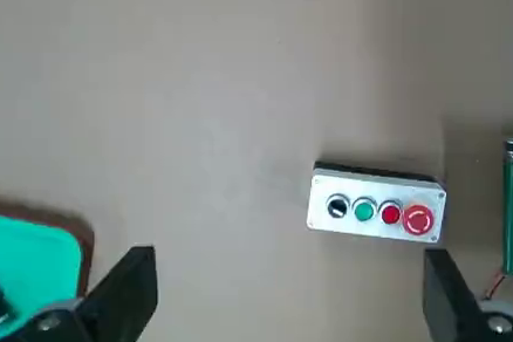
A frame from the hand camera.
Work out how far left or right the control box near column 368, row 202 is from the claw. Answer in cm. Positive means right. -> +6.5
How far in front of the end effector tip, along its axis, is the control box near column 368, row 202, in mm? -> 402
